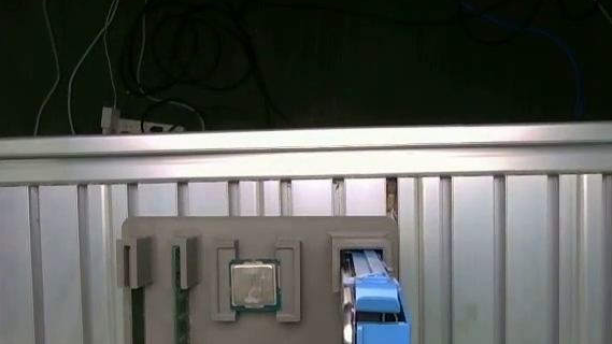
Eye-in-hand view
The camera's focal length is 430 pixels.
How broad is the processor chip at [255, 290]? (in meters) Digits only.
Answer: 0.034
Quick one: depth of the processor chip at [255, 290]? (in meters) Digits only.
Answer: 0.306
